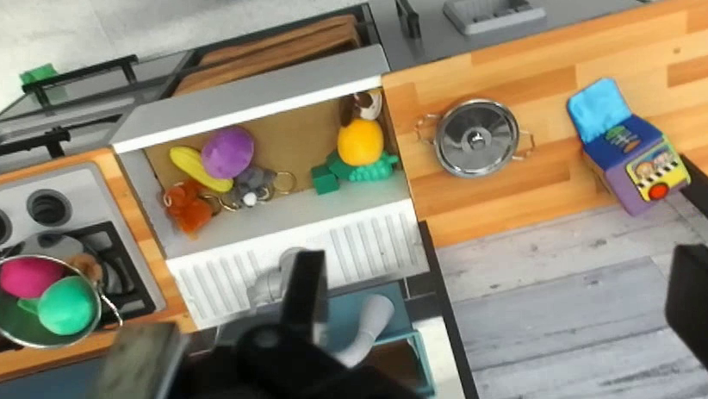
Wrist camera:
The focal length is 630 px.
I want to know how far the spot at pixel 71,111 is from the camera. 102.3 cm.
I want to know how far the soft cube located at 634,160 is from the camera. 67.3 cm.
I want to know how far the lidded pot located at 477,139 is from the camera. 72.0 cm.
